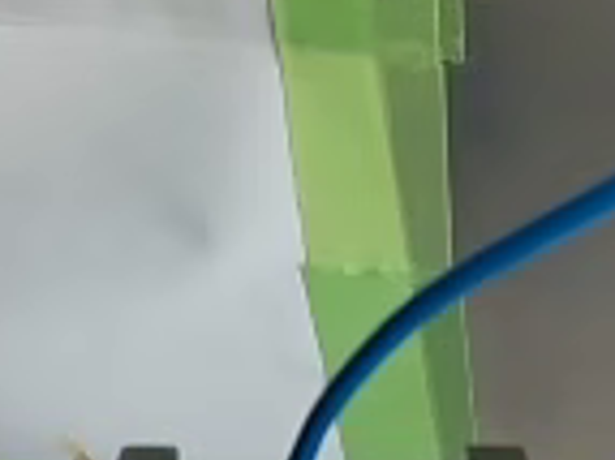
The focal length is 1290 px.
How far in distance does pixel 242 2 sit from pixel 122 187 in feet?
0.25

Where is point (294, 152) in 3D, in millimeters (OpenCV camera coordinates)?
(-3, -19, 321)

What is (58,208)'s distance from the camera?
1.220ft

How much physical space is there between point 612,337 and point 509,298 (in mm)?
27

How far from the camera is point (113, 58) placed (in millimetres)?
326

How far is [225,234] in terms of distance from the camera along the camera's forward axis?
0.35 meters

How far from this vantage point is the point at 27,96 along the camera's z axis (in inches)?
13.73

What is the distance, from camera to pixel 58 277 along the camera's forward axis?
0.39 meters

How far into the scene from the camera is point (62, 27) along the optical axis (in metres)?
0.33

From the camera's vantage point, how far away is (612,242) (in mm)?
305

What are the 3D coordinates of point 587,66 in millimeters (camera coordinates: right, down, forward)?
(59, -34, 276)

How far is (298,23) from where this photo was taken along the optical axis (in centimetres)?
29.4

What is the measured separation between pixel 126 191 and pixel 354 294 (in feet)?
0.22

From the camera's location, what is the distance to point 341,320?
355 millimetres

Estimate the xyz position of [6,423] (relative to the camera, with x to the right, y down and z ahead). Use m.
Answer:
(-0.108, 0.069, 0.458)

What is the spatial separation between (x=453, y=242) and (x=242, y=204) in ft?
0.19

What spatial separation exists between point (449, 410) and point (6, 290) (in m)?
0.15

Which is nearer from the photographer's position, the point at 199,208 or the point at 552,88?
the point at 552,88

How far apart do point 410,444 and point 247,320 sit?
0.206 feet
